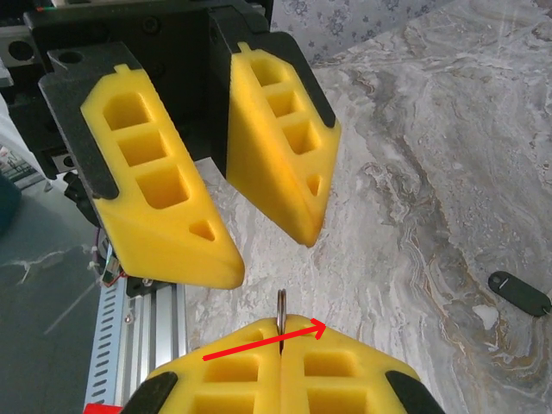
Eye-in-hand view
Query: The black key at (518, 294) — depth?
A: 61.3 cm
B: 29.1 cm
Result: B
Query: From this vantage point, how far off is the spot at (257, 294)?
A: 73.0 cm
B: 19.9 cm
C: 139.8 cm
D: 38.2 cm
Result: D
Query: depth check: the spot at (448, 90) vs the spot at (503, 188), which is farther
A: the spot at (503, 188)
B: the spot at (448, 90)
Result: B
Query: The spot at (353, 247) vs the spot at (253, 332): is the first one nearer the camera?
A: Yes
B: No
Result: B
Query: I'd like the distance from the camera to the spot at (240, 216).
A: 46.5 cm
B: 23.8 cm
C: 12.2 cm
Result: A
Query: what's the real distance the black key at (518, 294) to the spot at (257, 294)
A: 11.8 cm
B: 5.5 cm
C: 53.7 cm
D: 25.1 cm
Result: D
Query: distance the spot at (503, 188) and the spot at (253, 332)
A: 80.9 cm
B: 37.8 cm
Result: B
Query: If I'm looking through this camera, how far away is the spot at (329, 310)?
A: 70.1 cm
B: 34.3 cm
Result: B
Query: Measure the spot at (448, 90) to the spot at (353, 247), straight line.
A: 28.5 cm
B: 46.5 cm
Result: A
